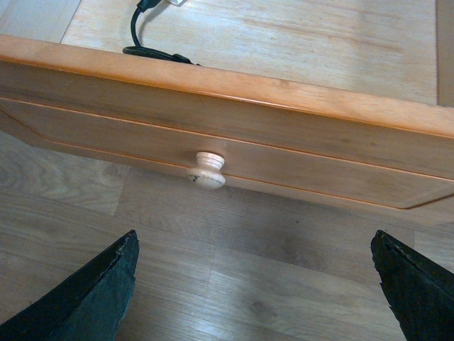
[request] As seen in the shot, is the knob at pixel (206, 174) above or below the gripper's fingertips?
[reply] above
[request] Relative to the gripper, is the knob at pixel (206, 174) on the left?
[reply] yes
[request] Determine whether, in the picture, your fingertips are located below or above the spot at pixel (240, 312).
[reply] above
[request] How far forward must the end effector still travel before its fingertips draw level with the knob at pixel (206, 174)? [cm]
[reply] around 7.1 cm
